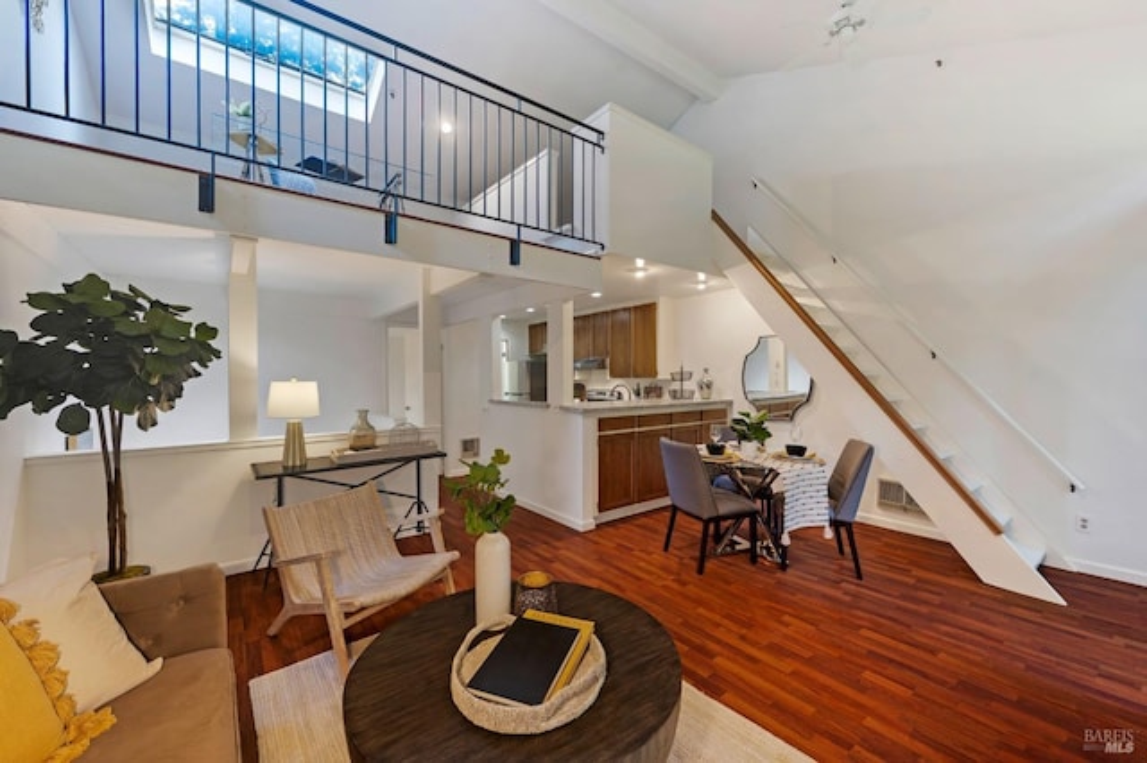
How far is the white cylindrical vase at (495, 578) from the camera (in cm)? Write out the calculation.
Endpoints: (493, 533), (493, 623)
Actual size ≈ 32.6 cm
Size in pixels = 623 − 533 = 90 px
Focal length ≈ 450 px
Distance from the camera = focal length × actual size ÷ size in pixels = 450 × 32.6 ÷ 90 = 163.0 cm
